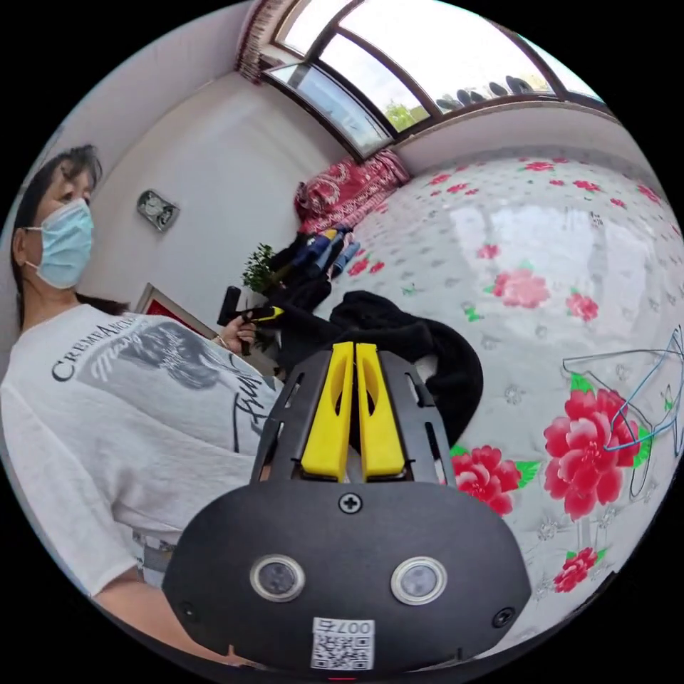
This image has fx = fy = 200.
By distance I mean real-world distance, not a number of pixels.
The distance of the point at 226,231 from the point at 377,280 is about 1.53 m.
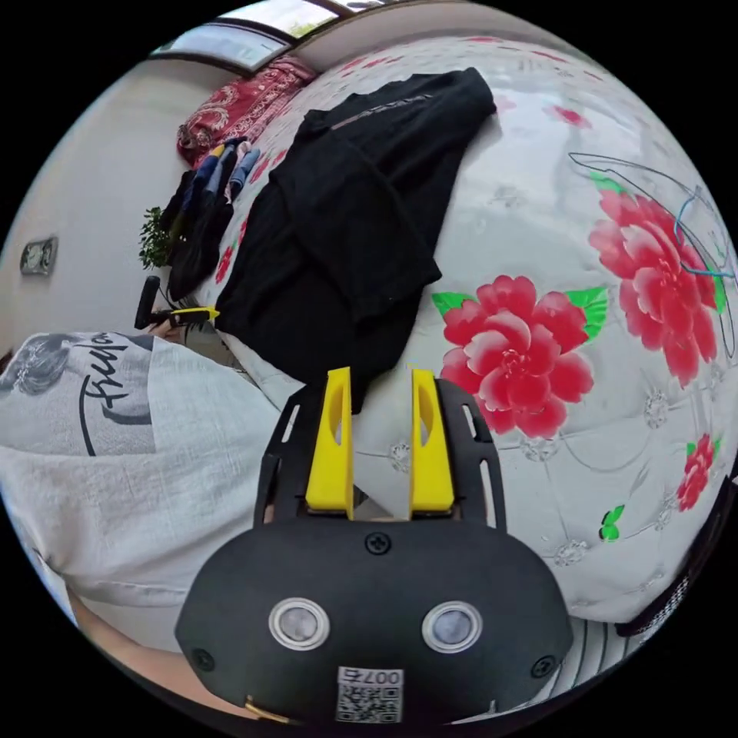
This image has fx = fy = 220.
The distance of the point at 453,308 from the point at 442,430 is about 0.12 m.
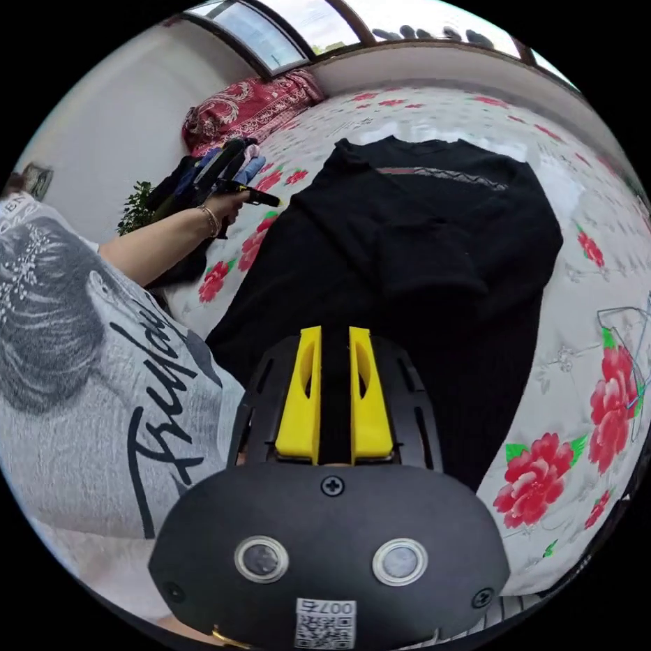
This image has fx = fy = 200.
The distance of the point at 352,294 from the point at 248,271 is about 0.22 m.
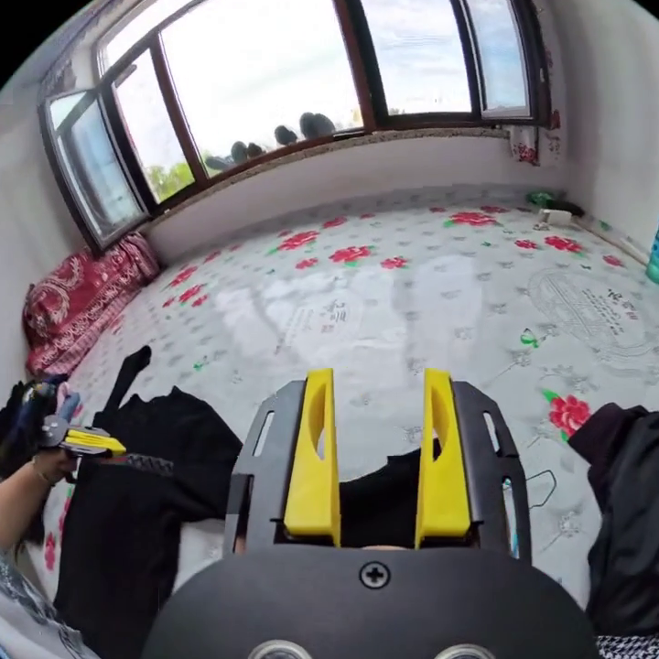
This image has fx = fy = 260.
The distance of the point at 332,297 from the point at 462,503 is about 0.58 m.
